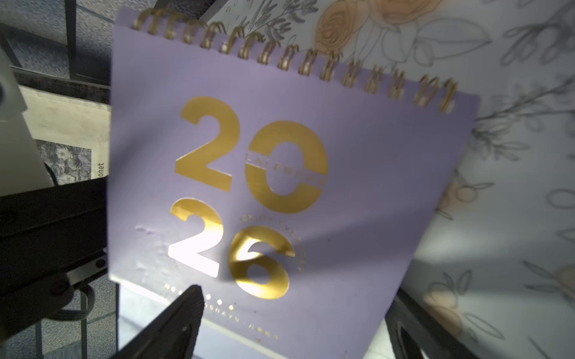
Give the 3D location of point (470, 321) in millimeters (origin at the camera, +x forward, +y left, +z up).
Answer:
(77, -69, -50)

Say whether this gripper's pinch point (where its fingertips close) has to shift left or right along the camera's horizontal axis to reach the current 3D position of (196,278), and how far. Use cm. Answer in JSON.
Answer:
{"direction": "left", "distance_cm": 5.1}

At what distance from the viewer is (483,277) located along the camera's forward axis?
0.243ft

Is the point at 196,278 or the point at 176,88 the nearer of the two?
the point at 176,88

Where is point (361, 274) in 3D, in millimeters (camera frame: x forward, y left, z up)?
(86, -30, -37)

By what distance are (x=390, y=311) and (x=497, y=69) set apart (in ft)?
0.314

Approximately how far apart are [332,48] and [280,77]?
2.53 inches

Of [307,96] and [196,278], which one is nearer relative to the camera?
[307,96]

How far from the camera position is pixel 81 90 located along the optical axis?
41.4 cm

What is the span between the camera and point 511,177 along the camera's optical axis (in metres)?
0.069

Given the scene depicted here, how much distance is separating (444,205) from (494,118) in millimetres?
33

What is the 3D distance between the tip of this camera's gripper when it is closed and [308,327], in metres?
0.018

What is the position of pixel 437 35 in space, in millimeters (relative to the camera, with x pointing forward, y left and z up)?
(83, -61, 56)

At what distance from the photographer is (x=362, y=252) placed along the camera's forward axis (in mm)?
84

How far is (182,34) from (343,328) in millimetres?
134

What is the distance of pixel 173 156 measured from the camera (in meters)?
0.092

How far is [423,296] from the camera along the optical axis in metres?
0.087

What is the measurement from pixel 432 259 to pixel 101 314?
101.5cm

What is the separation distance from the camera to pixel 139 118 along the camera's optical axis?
8.9cm

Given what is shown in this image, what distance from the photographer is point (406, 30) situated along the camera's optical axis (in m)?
0.091

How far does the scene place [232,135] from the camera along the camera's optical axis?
3.26 inches

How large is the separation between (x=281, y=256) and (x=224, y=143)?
2.10 inches

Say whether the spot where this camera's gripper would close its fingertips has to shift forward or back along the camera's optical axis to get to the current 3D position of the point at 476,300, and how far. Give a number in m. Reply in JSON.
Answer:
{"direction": "back", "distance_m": 0.020}

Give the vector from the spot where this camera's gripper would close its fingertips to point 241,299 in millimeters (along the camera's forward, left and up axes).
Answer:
(9, 26, -6)
